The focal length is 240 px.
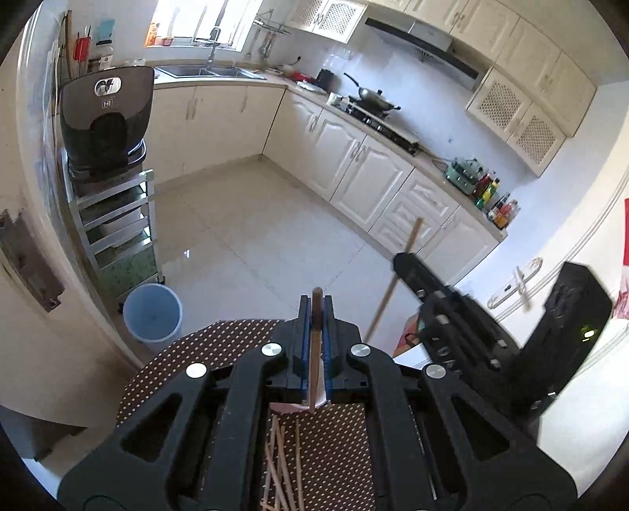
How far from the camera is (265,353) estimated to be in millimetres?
74

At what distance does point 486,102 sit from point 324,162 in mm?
1385

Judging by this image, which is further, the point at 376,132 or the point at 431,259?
the point at 431,259

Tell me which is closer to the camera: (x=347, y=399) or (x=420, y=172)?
(x=347, y=399)

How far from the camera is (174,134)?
1208mm

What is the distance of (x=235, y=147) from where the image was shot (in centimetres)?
179.2

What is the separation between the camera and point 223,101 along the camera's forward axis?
1337mm

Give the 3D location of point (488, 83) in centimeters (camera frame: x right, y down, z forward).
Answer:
(123.4, -114.0, 110.7)

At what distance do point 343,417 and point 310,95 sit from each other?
197.8 cm

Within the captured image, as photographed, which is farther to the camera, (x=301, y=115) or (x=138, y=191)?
(x=301, y=115)

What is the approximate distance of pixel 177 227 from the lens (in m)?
1.300

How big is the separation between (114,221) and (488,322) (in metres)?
0.960

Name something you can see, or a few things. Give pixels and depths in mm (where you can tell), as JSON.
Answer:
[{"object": "dotted worktop", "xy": [220, 338], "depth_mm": 380}, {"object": "chopstick", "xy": [315, 366]}]

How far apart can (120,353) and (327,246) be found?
1.485 metres

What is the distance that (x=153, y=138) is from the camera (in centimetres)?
109.7

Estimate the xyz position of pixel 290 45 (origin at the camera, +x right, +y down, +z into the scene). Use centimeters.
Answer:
(-26.6, -207.4, 191.7)

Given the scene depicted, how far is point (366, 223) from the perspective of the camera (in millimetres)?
1906

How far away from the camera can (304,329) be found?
95 millimetres
